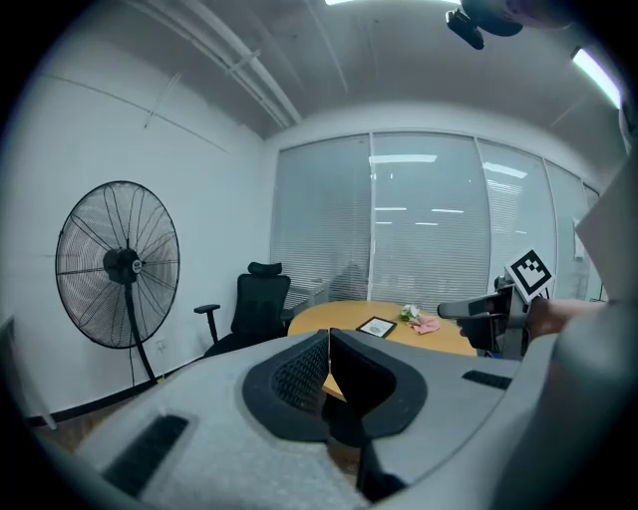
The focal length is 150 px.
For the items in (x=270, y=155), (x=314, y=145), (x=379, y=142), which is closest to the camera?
(x=379, y=142)

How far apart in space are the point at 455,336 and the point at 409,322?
26.9cm

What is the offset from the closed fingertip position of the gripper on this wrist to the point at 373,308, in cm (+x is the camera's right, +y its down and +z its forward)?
(36.2, 32.8, 94.0)

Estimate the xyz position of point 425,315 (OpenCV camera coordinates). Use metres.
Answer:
(0.665, 0.383, 0.838)

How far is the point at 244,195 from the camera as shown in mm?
1429

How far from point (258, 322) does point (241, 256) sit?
693 millimetres

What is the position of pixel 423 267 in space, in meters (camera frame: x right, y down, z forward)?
(0.814, 0.087, 1.095)

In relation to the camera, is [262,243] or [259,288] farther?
[262,243]

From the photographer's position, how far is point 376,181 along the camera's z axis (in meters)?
1.22

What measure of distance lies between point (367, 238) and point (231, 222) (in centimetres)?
128.2

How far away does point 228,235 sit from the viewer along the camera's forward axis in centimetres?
129.5

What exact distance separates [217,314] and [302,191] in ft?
4.78

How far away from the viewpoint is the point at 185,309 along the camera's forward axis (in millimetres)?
923

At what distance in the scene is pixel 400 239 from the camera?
45.69 inches

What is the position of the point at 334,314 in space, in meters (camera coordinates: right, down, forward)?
(0.073, 0.373, 0.936)

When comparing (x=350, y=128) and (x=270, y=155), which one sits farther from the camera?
(x=270, y=155)

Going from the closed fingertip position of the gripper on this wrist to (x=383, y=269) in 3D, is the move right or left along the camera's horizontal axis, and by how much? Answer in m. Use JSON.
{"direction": "right", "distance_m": 0.497}

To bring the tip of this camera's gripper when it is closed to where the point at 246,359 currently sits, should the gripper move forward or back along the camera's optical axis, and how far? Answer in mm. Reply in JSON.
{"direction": "back", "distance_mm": 44}

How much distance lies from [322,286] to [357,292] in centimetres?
33.1

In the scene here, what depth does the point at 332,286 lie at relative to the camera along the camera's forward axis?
1381 millimetres

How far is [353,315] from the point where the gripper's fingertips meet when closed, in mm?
893

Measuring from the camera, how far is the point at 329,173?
136.5cm

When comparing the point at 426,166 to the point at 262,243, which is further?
the point at 262,243

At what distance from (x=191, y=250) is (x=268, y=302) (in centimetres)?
77.4

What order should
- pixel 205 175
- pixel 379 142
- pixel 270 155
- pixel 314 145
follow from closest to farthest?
pixel 205 175
pixel 379 142
pixel 314 145
pixel 270 155

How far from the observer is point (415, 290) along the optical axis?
1.12 m

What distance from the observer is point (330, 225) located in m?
1.38
